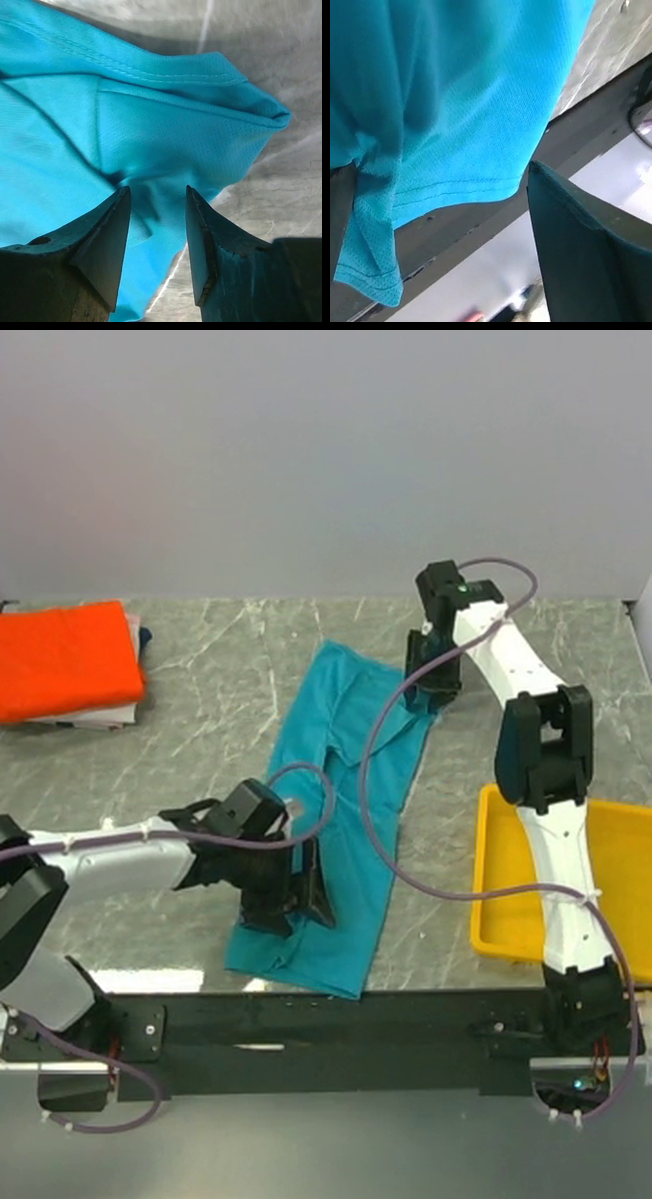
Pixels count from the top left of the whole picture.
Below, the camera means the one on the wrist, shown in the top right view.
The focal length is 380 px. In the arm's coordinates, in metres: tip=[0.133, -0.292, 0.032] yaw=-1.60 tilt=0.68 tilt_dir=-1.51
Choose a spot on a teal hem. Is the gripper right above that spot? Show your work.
Teal hem: at (374, 272)
Where the gripper would land: (422, 150)
Offset right in the picture ≈ -0.039 m
Offset up in the picture ≈ -0.042 m
Picture right, in the arm's axes = (cos(yaw), sin(yaw)) = (cos(-1.60), sin(-1.60)) = (-0.029, -1.000)
Picture up, in the arm's axes = (-sin(yaw), cos(yaw)) = (1.000, -0.029)
Move = offset right × picture right + offset up × picture up = -0.039 × (-0.029, -1.000) + (-0.042) × (1.000, -0.029) = (-0.041, 0.040) m
Target = tip + move = (0.133, -0.292) + (-0.041, 0.040) = (0.092, -0.252) m
Length of the move = √((-0.041)² + 0.040²) = 0.057 m
Lined up (within 0.02 m)? 0.057 ≥ 0.02, so no
